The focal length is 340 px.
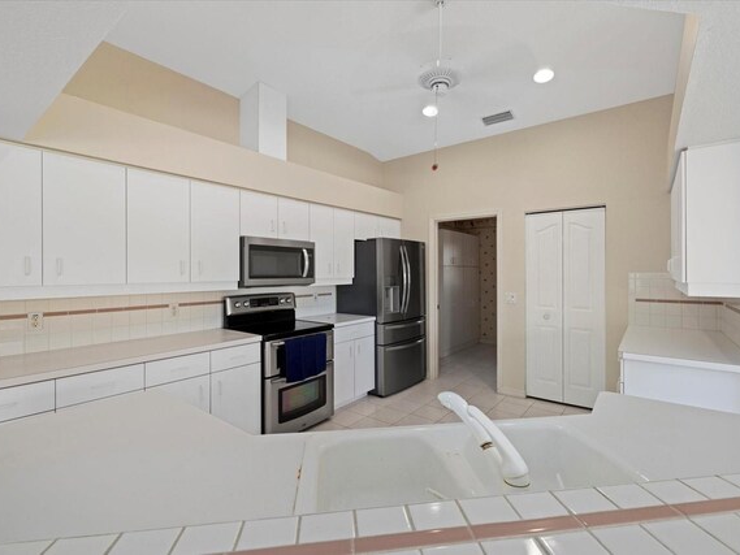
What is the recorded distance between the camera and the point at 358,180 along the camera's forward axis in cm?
457

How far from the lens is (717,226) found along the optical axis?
1.81m

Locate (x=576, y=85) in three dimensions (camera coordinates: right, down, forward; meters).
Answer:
(1.78, -1.65, 2.89)

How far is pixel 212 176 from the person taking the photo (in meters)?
2.73

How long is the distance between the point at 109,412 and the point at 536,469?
1.38 metres

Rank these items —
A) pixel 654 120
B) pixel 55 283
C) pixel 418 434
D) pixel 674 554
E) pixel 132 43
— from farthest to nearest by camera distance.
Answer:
pixel 654 120 → pixel 132 43 → pixel 55 283 → pixel 418 434 → pixel 674 554

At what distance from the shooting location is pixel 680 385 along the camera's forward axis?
6.46ft

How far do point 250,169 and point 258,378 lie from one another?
1.76 m

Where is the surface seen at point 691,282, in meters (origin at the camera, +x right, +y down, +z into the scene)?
(1.78, 0.03, 1.85)

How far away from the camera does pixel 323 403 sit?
3.20m

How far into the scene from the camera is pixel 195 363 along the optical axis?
238cm

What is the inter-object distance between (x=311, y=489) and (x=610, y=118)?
4002 mm

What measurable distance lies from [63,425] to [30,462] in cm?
22

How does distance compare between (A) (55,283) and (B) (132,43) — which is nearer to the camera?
(A) (55,283)

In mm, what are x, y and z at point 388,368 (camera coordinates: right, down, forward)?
(215, 1039, 3898)

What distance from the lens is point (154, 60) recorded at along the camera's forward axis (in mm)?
2721

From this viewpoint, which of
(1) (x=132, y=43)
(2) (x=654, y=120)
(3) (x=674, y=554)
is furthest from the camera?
(2) (x=654, y=120)

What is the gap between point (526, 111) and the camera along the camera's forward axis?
334 centimetres

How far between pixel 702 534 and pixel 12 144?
3.02 meters

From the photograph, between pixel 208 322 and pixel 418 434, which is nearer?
pixel 418 434

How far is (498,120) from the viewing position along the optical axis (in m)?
3.51

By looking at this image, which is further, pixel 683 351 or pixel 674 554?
pixel 683 351

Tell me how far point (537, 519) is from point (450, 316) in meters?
5.55
